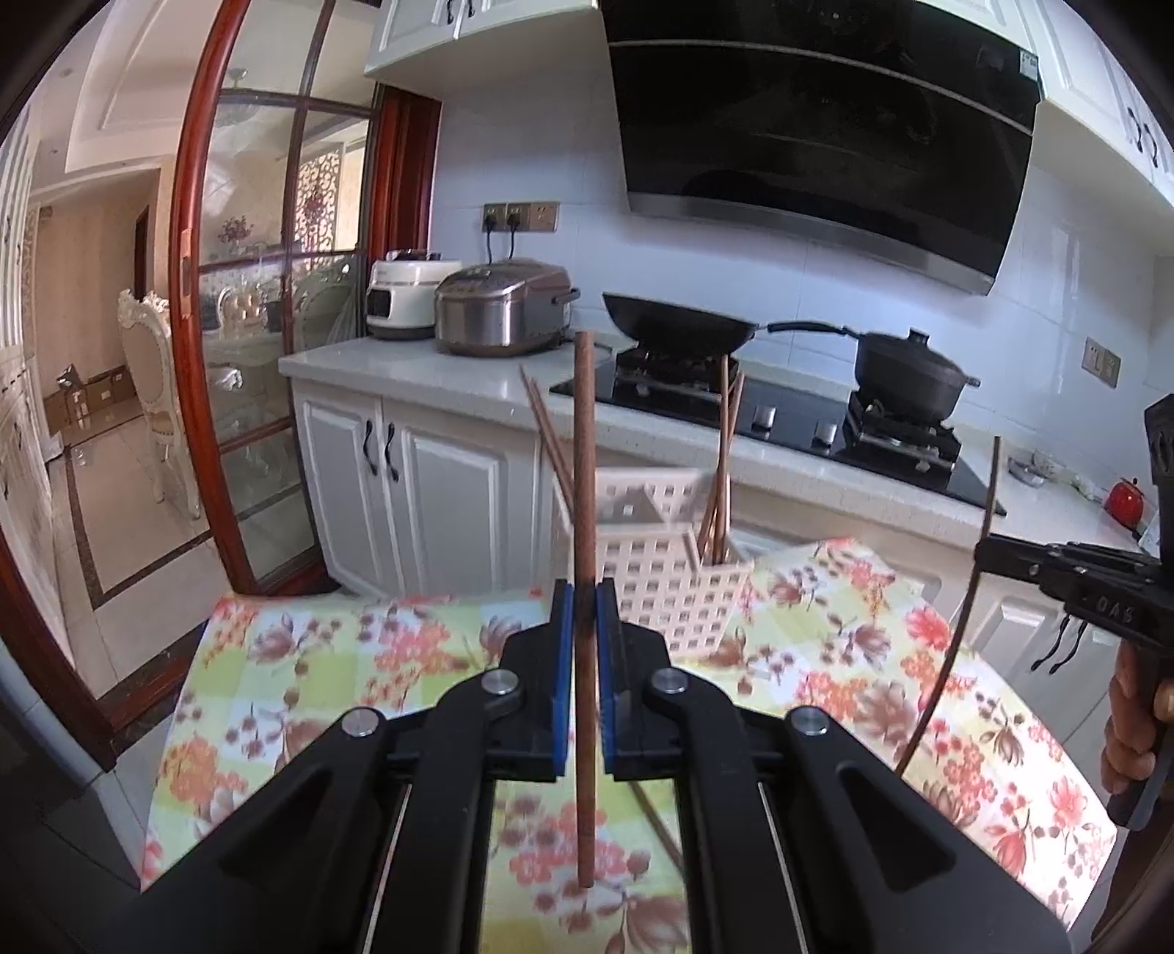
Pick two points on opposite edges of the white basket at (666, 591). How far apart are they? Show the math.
True size ≈ 15.5 cm
Edges: (673, 654), (675, 468)
Size in pixels = √((675 - 673)² + (654 - 468)²) = 186 px
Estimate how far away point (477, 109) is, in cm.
103.6
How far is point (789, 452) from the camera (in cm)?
59.1
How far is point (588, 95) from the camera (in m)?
0.908
